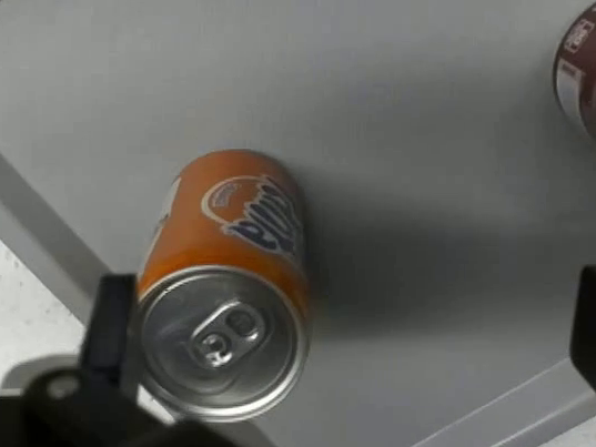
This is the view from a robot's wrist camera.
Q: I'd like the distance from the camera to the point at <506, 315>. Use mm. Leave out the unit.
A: 357
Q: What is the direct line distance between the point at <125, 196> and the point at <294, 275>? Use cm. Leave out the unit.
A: 11.6
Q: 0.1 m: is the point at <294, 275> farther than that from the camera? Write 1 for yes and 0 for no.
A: 1
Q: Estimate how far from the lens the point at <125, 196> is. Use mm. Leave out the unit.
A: 330
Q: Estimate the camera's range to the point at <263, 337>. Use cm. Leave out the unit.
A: 23.3
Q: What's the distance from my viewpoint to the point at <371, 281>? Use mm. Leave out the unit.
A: 349
